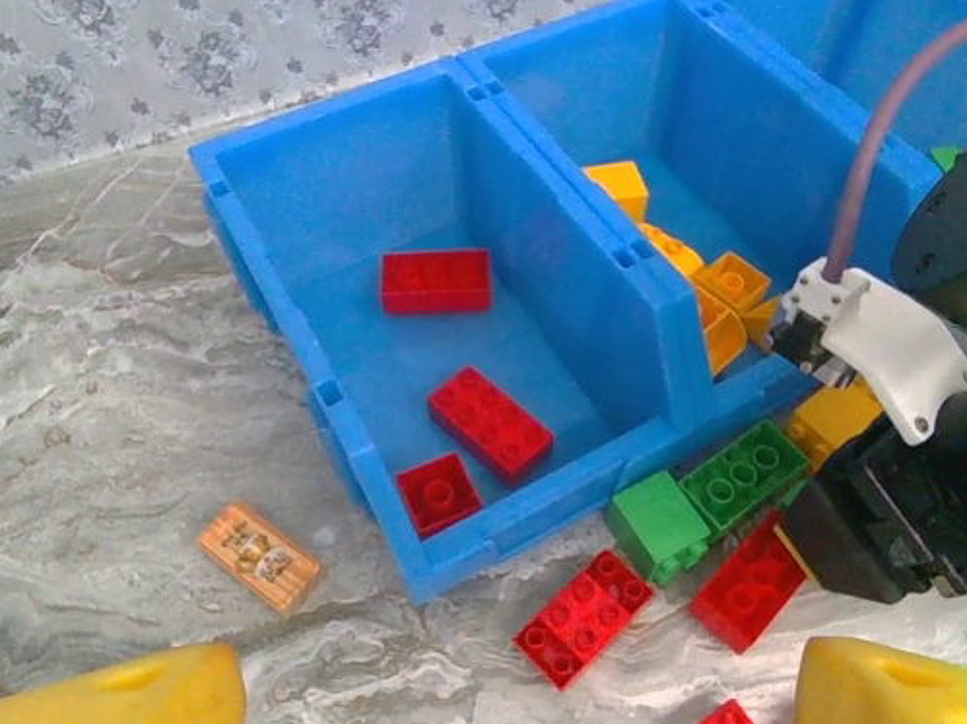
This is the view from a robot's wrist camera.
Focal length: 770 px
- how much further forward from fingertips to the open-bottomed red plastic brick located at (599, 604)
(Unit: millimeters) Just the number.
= 209
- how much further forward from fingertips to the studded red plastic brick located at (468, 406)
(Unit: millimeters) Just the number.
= 291
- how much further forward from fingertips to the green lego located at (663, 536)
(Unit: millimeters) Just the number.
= 226
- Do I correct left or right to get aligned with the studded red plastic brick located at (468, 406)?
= left
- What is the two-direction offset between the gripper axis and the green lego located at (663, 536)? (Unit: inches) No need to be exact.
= right: 3, down: 6
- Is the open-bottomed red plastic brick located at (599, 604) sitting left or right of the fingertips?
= right
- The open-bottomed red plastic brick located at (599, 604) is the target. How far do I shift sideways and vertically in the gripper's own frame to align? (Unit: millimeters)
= right: 39, down: 167
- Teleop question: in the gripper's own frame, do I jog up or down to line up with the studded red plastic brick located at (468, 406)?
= down
